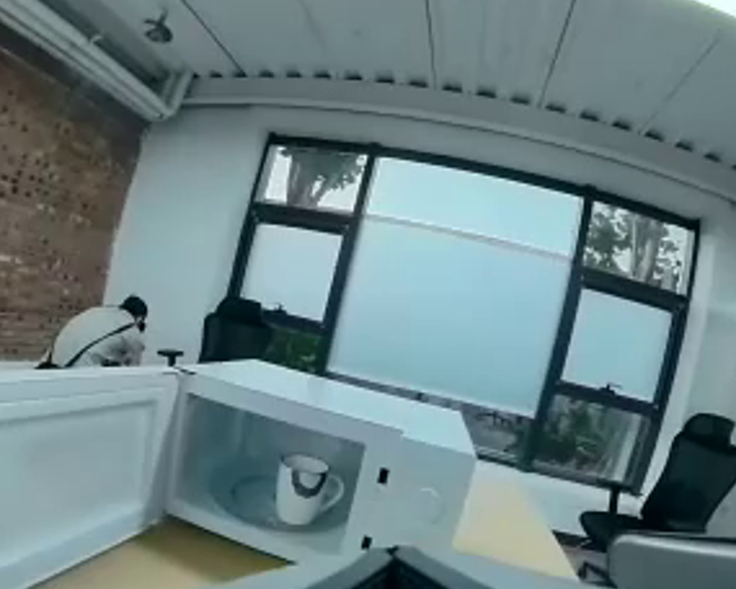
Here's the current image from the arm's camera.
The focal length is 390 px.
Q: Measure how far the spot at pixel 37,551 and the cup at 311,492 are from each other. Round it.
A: They're about 0.37 m apart.
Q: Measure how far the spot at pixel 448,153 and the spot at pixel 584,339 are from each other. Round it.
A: They're about 1.73 m apart.
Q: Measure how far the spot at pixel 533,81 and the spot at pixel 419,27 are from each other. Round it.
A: They're about 0.79 m apart.
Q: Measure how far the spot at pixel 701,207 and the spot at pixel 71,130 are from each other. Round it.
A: They're about 4.76 m apart.
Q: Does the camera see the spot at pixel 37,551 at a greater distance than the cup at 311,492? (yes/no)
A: no
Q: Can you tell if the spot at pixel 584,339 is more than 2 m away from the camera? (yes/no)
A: yes
